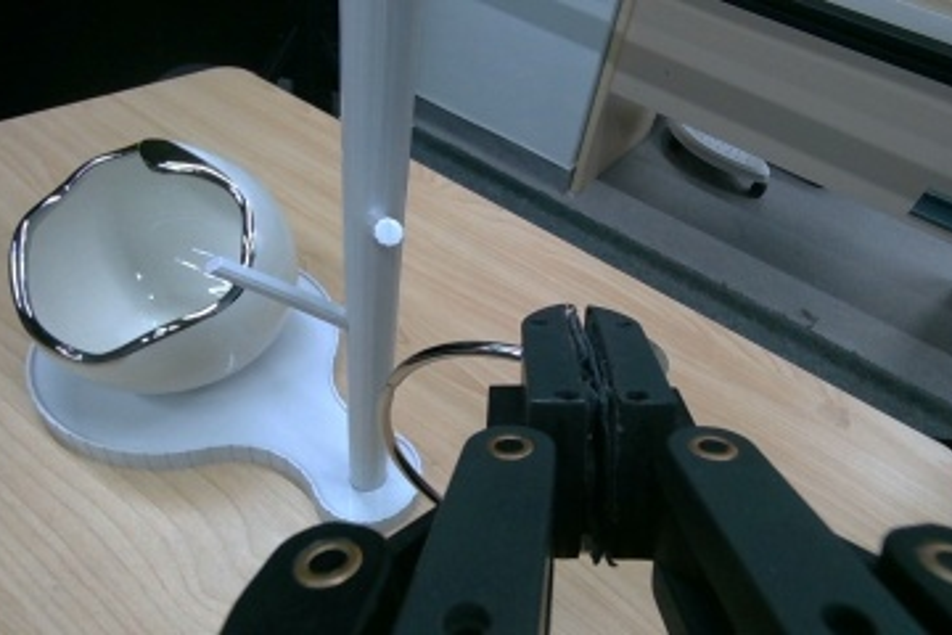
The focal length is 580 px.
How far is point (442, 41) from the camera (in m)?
1.639
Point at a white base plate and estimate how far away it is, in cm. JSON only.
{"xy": [263, 416], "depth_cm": 32.1}
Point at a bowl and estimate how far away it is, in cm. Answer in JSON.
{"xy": [141, 228], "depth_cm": 33.0}
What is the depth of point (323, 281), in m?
0.424
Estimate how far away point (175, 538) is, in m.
0.279
